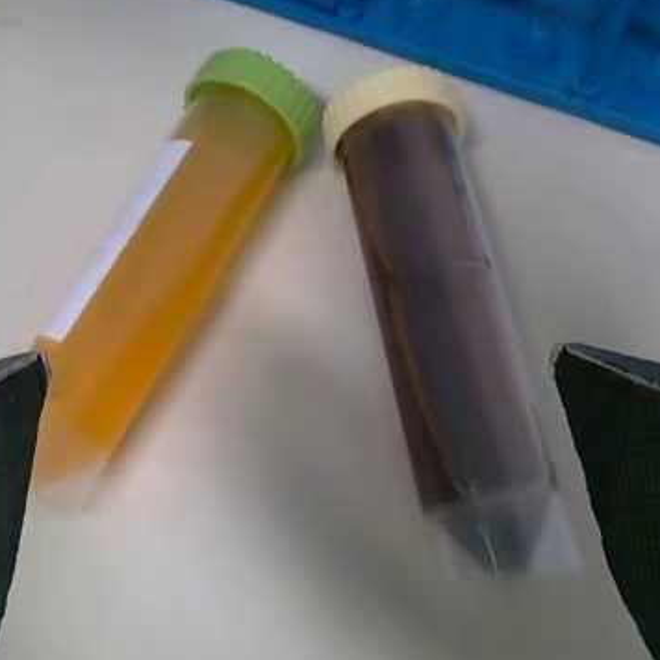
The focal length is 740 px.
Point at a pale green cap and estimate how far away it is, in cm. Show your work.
Position in the image: (247, 71)
Opposite edges: (203, 64), (313, 133)
Apparent span = √((313 − 203)² + (133 − 64)²) = 130 px
Real span ≈ 3.4 cm
Depth = focal length × real span / apparent span = 740 × 3.4 / 130 = 19.4 cm
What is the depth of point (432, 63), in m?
0.216
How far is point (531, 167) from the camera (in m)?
0.201
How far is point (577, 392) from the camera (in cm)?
9.4
